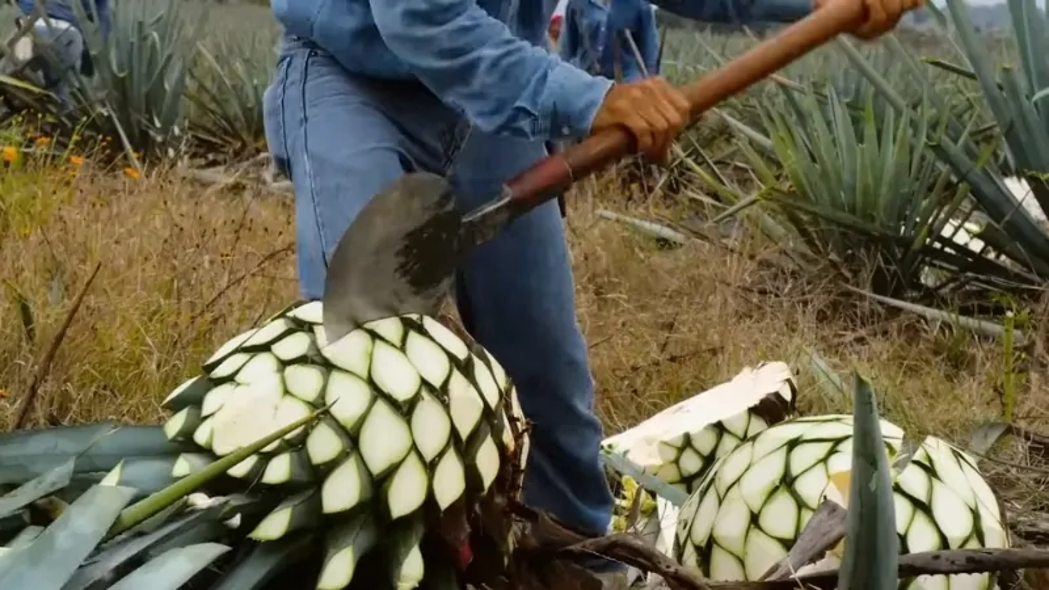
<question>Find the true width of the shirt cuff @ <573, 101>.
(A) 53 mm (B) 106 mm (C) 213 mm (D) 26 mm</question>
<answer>(B)</answer>
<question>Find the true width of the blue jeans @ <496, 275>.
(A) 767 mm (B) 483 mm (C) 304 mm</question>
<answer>(B)</answer>
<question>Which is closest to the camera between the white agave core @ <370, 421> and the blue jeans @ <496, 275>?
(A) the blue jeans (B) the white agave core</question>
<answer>(B)</answer>
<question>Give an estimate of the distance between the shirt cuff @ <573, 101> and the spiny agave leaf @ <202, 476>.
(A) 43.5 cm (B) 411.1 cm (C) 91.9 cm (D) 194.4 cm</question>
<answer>(C)</answer>
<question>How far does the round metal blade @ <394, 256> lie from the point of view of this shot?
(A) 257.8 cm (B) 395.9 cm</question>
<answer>(A)</answer>
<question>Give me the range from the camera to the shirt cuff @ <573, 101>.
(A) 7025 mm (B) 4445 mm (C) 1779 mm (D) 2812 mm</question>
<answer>(D)</answer>
